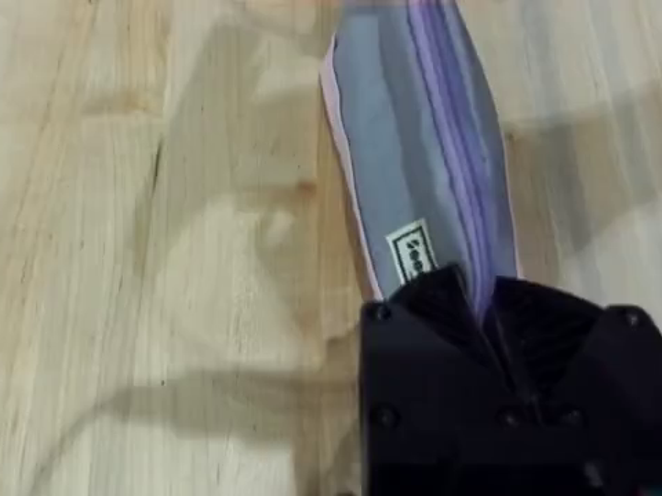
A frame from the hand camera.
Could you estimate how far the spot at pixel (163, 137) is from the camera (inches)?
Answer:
12
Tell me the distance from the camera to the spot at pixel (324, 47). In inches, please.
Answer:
13
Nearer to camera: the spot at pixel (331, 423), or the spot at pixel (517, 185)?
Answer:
spot at pixel (331, 423)
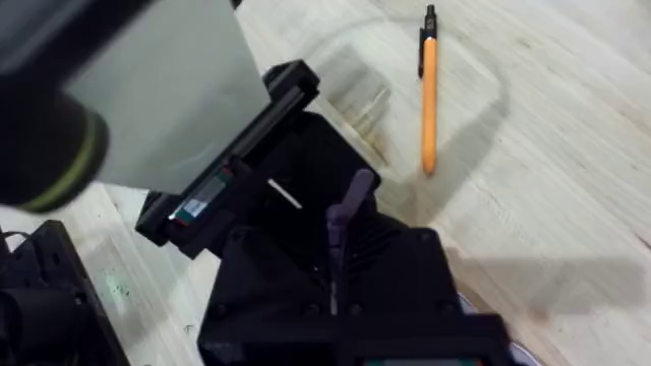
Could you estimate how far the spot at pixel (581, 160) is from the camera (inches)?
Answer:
11
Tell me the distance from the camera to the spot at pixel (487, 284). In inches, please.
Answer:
11
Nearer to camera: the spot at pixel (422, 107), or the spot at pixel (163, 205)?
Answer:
spot at pixel (163, 205)
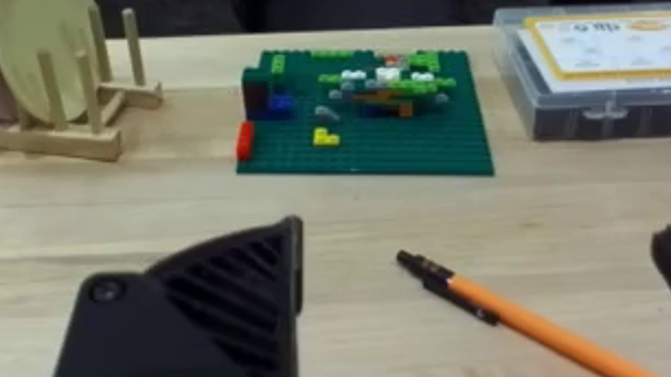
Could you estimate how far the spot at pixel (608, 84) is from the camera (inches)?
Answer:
19
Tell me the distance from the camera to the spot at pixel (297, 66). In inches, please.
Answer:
22
